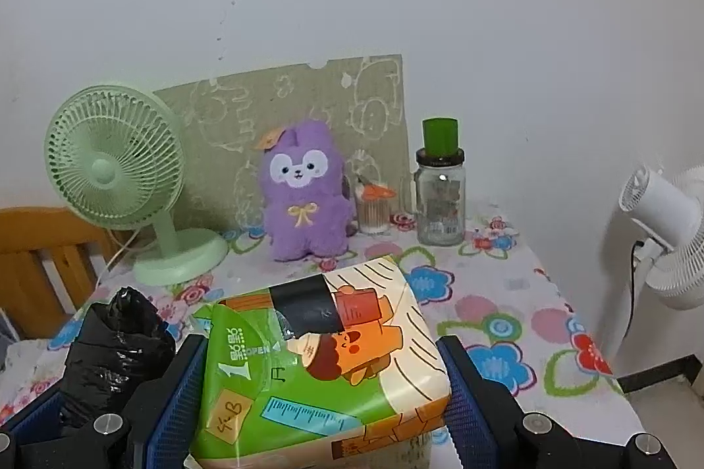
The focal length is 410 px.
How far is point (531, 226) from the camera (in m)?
0.731
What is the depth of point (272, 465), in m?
0.093
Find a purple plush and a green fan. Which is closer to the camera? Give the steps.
Purple plush: pixel (309, 213), depth ≈ 59.8 cm
Green fan: pixel (114, 157), depth ≈ 46.8 cm
Depths: 46.8 < 59.8
Closer to the camera: green fan
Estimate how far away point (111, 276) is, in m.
0.651
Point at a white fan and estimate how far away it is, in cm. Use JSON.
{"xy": [671, 217], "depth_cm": 51.1}
